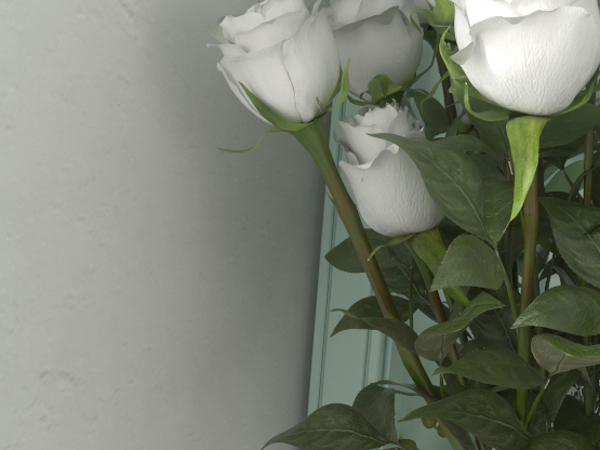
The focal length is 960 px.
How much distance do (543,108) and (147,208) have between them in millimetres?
221

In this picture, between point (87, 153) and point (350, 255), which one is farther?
point (350, 255)

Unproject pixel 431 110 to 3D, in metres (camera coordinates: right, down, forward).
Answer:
(0.07, -0.06, 0.54)

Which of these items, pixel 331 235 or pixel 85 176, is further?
pixel 331 235

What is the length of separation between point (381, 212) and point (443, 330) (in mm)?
64

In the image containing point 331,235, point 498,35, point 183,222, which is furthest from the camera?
point 331,235

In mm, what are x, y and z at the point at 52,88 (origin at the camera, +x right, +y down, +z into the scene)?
(-107, -60, 426)

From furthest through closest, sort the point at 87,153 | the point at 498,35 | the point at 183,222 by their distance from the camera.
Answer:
the point at 183,222 > the point at 87,153 > the point at 498,35

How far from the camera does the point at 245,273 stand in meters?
0.60

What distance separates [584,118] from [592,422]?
16 cm

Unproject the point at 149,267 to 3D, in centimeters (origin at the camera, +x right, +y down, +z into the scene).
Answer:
(-8, 2, 51)

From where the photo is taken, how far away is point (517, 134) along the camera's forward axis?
0.37 metres

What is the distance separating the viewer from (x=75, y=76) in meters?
0.44

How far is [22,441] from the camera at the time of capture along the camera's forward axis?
0.45m

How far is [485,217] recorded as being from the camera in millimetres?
422

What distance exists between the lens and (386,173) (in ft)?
1.44

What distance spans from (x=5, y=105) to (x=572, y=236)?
25 centimetres

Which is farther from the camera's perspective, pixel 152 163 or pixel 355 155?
pixel 152 163

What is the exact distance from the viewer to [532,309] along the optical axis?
40 centimetres

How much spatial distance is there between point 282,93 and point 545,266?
11.3 inches

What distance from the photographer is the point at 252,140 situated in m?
0.58

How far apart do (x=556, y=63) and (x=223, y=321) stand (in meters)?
0.30

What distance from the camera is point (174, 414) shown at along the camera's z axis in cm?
55
